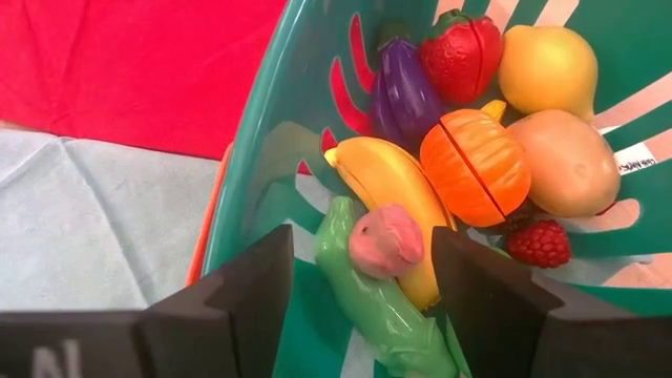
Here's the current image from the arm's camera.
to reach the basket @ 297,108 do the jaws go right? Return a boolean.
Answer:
False
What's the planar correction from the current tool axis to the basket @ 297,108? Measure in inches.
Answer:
You'd move 1.0 in left and 1.5 in up.
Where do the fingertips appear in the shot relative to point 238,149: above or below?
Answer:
The fingertips appear below point 238,149 in the shot.
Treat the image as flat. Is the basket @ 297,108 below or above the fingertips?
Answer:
The basket @ 297,108 appears above the fingertips in the image.
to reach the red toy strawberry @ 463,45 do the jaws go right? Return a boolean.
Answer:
True
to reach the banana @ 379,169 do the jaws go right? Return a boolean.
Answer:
True
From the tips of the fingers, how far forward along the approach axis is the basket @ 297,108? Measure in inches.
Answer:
Around 1.4 in forward.
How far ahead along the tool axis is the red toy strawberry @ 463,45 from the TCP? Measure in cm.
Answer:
The red toy strawberry @ 463,45: 9.1 cm.
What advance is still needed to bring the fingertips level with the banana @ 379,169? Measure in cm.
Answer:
Approx. 6.1 cm.
